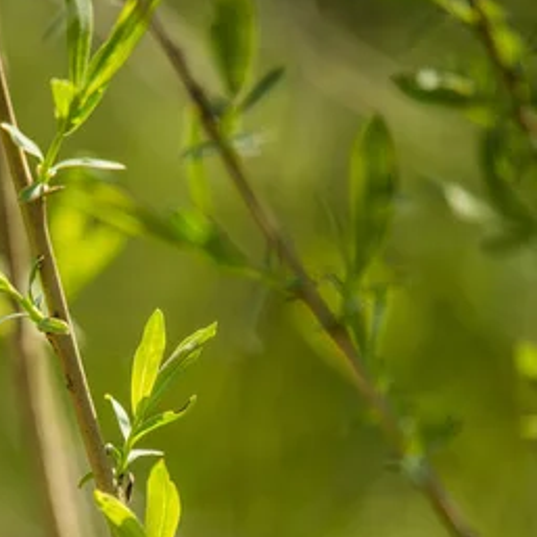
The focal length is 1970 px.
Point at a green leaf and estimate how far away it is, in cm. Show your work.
Pixel: (370, 191)
Opposite edges: (362, 272), (379, 115)
Apparent size = sqrt((379 - 362)^2 + (272 - 115)^2) = 158 px
True size: about 3.2 cm
Distance = focal length * true size / apparent size = 1970 * 3.2 / 158 = 39.9 cm
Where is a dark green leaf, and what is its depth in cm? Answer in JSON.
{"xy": [78, 21], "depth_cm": 32.2}
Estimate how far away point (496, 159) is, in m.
0.430
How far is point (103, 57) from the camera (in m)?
0.328
